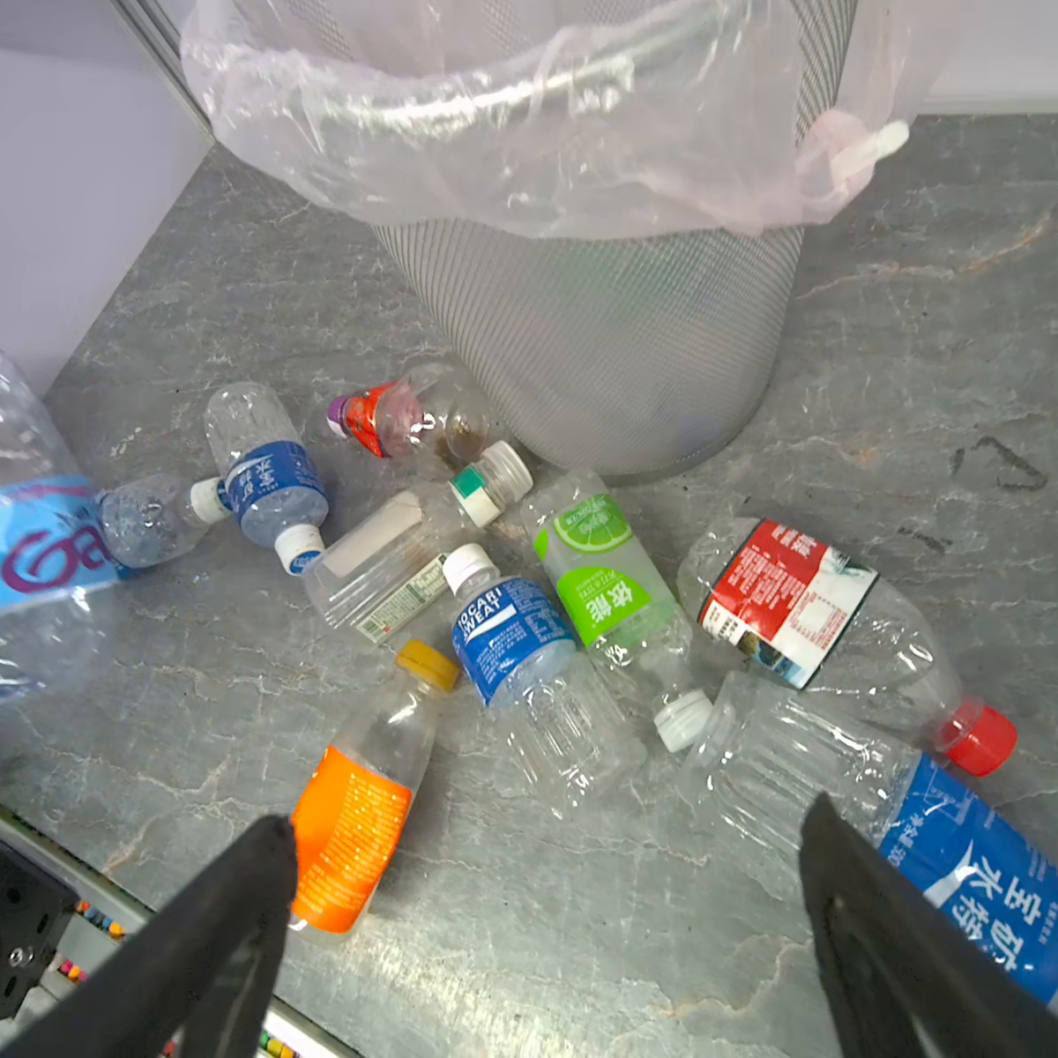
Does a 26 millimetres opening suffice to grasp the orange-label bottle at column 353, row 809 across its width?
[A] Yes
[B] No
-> B
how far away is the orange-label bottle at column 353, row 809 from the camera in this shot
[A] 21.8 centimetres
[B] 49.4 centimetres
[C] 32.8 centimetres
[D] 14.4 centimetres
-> C
